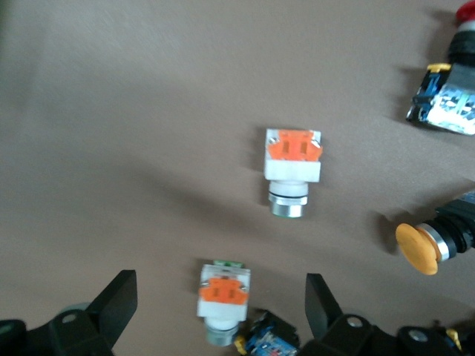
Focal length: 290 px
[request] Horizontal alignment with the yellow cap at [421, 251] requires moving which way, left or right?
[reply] Right for the yellow cap at [421, 251].
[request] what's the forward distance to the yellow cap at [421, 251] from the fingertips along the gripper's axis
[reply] It's 1.3 in.
